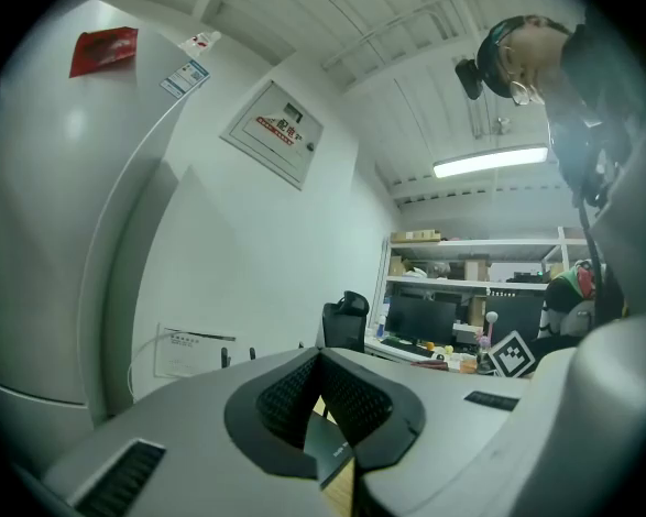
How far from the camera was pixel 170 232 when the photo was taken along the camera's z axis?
451 mm

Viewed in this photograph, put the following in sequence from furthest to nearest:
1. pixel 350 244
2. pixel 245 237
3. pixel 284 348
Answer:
pixel 350 244 → pixel 284 348 → pixel 245 237

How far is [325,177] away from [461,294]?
2.155 metres

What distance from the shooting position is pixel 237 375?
6.7cm

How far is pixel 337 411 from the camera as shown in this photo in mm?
78

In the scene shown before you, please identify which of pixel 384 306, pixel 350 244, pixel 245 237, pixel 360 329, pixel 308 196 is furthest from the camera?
pixel 384 306

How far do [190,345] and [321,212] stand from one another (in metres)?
0.917

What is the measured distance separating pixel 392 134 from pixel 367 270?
158.5cm

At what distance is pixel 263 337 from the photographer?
2.308 feet

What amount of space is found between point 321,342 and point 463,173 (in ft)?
8.542

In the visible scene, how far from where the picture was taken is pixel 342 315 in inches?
43.75

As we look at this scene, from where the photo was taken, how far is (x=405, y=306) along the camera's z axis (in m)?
1.447

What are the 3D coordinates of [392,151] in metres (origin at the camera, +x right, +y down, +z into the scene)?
(0.861, -1.341, 1.786)

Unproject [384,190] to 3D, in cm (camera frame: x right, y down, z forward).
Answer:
(87.6, -96.8, 220.4)

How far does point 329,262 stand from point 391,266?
1223 mm

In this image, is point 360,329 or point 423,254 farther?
point 423,254

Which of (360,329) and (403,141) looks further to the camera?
(403,141)

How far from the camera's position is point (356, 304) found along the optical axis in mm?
1177

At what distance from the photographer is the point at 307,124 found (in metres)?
0.881

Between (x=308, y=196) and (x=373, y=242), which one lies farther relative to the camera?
(x=373, y=242)

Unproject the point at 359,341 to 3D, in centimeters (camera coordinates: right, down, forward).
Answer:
(28.1, 64.0, 118.1)

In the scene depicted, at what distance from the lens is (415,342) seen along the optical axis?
130.4cm

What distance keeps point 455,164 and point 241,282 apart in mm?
1969
